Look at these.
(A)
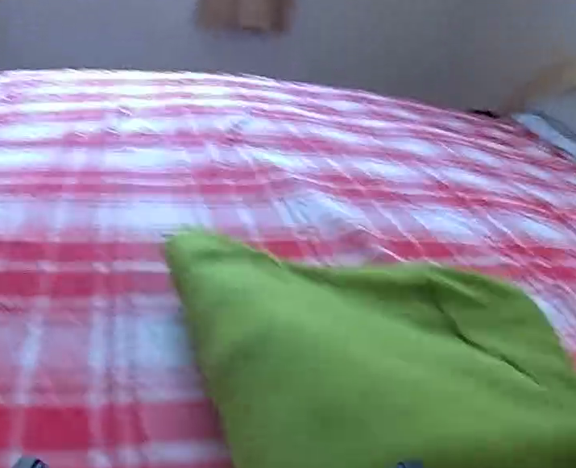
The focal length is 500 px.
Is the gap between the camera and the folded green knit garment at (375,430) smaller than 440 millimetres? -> Yep.
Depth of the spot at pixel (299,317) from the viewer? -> Around 260 millimetres.
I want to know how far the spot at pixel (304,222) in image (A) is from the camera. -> Around 473 millimetres.
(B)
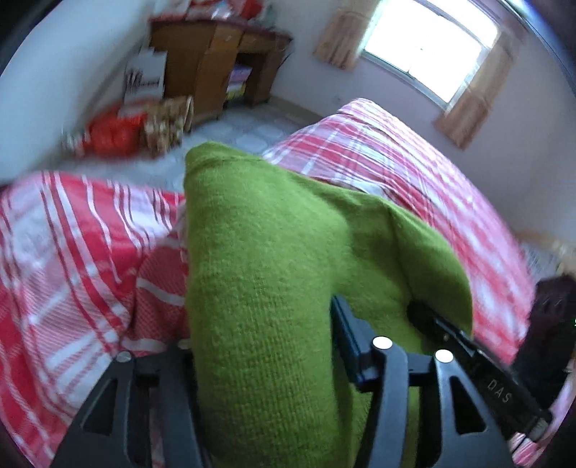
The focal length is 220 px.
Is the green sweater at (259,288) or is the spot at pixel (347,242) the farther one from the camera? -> The spot at pixel (347,242).
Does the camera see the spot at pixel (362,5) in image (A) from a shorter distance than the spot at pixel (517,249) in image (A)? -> Nope.
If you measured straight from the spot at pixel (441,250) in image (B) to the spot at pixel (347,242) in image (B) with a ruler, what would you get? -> Around 83 millimetres.
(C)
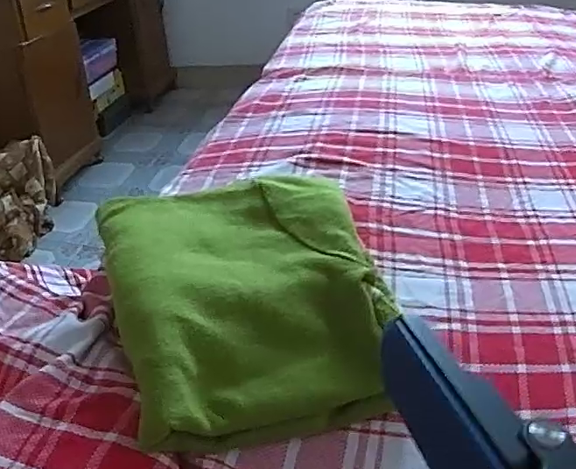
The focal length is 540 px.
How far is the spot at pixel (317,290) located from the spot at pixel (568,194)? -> Around 372 millimetres.
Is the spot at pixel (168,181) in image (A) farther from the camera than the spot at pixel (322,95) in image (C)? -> Nope.
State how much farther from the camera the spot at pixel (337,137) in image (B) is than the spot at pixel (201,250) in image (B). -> Around 269 millimetres.
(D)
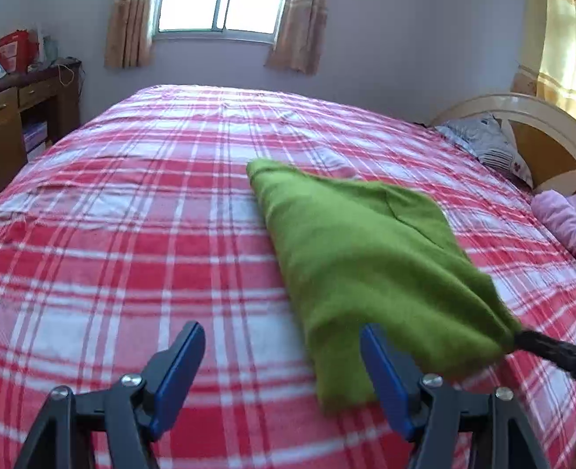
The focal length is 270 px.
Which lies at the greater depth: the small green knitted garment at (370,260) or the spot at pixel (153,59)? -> The spot at pixel (153,59).
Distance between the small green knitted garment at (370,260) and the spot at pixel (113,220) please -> Around 244 millimetres.
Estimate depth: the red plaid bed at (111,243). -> Around 208 millimetres.
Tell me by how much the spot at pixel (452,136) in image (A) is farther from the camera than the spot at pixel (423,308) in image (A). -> Around 751 millimetres.
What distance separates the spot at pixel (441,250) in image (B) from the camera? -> Around 139 millimetres.
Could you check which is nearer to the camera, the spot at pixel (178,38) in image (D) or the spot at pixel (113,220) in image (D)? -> The spot at pixel (113,220) in image (D).
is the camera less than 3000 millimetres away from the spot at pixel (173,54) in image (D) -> Yep.
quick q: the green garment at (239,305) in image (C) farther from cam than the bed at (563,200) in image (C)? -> Nope.
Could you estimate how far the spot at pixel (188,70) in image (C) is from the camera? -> Around 2538 millimetres.
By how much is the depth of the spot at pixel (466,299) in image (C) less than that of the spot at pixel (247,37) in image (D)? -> 1205 millimetres.
